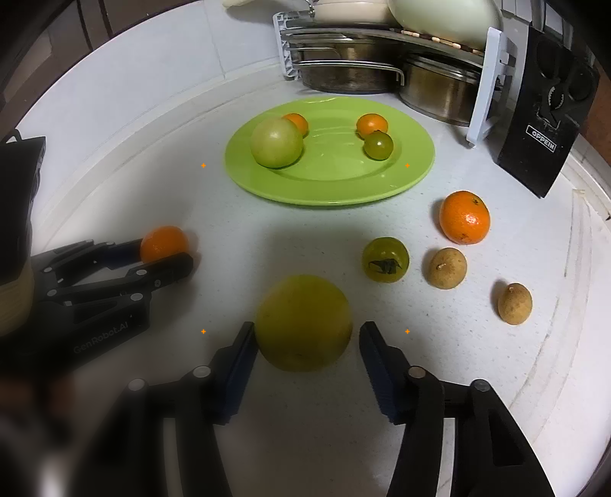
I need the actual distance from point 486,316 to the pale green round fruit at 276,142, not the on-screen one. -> roughly 21.5 centimetres
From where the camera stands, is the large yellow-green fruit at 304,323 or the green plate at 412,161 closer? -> The large yellow-green fruit is nearer.
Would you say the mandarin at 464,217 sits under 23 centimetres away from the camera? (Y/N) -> Y
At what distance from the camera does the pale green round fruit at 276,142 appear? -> It's 18.5 centimetres away.
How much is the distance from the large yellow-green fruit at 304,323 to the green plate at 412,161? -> It's about 18.0 centimetres.
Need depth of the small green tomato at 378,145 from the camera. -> I'd say 19.3 centimetres.
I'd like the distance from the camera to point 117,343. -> 7.8 centimetres or so.
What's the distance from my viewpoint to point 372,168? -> Somewhere near 20.0 centimetres.
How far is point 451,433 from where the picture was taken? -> Approximately 9.3 centimetres.
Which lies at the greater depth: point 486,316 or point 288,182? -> Point 288,182 sits farther back.
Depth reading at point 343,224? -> 17.7 centimetres or so.
